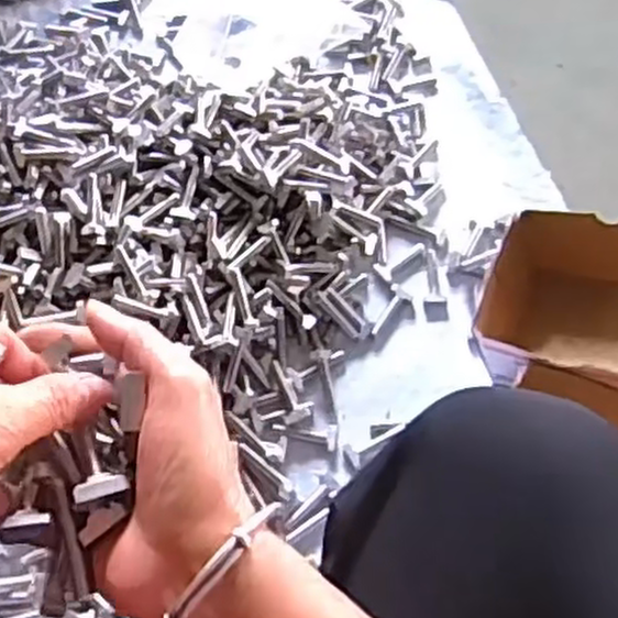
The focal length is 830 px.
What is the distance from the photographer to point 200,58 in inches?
32.51

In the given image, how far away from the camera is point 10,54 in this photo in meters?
0.811

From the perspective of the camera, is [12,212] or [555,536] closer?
[555,536]

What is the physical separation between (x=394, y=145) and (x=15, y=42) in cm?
41.9

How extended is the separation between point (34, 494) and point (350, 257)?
469 millimetres

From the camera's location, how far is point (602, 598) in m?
0.351

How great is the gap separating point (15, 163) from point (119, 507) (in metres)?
0.458

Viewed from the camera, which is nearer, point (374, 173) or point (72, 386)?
point (72, 386)

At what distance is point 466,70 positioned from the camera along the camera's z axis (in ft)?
2.900

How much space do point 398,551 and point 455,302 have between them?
42.3 cm

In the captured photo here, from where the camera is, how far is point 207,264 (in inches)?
28.32

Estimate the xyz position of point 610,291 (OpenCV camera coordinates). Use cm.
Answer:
(24.9, -1.7, 72.2)

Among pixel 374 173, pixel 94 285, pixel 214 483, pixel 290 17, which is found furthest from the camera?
pixel 290 17

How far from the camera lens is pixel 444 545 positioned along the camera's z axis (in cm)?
36.8

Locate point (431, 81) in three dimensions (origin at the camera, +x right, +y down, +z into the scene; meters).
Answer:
(0.131, -0.243, 0.877)

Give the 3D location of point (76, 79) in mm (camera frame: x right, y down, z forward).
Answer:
(-222, -218, 755)

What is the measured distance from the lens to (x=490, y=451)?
1.199 ft

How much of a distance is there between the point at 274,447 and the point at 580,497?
14.40 inches

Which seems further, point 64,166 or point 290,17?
point 290,17

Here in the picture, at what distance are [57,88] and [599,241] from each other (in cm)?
50.3

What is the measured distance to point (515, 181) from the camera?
834 mm

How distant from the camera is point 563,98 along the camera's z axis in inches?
35.50

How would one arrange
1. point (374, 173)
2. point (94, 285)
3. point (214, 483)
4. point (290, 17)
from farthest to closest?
point (290, 17), point (374, 173), point (94, 285), point (214, 483)
